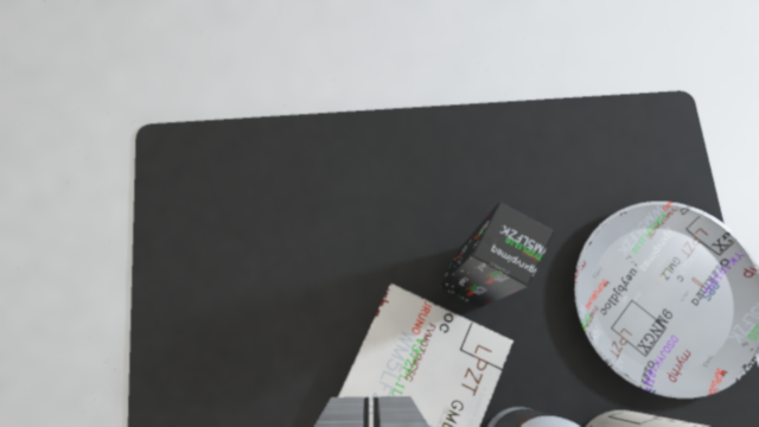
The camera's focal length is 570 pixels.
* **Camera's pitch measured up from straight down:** 15 degrees
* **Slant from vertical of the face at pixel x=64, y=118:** 90 degrees
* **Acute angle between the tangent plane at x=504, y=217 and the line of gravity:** 90 degrees
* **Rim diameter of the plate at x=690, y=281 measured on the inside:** 136 mm
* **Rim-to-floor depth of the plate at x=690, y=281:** 13 mm
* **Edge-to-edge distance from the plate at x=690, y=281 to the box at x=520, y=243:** 51 mm
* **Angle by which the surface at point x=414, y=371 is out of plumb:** 90 degrees
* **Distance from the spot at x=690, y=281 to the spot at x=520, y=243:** 203 mm
